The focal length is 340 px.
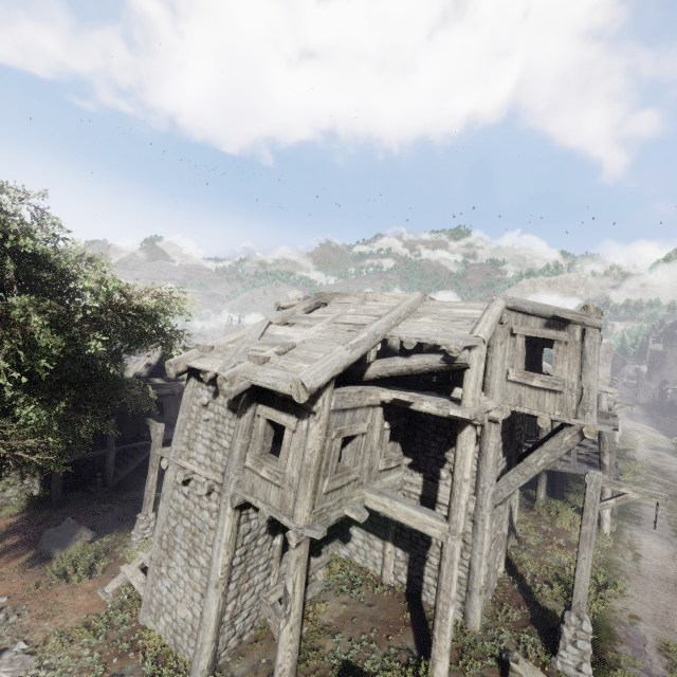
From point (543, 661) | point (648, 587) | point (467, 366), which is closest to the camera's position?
point (467, 366)

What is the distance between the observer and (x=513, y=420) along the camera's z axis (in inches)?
456

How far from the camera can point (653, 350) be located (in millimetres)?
68125

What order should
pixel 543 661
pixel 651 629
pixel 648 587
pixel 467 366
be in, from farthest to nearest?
pixel 648 587, pixel 651 629, pixel 543 661, pixel 467 366

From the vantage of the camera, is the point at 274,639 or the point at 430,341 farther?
the point at 274,639

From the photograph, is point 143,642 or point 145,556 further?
point 145,556

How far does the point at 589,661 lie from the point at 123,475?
21.3 m

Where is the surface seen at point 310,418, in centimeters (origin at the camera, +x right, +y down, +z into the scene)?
(-62, 176, 747)

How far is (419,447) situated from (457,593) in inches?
159

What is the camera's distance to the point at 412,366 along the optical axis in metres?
8.66

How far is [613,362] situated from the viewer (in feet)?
225

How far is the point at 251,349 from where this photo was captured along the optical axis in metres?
9.55

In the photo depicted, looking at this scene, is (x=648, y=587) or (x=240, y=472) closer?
(x=240, y=472)

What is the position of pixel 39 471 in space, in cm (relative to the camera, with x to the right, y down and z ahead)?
(-1585, 704, 1795)

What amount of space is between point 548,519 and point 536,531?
1.46 meters

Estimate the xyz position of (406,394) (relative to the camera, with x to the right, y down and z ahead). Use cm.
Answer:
(177, 144, 877)

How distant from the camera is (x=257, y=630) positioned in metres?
9.33

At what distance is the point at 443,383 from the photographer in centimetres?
1292

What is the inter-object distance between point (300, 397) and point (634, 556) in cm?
1492

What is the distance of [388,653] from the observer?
8.62m

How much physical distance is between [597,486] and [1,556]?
20.2 metres

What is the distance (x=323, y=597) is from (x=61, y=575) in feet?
30.1

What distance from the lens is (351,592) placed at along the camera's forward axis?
10148mm
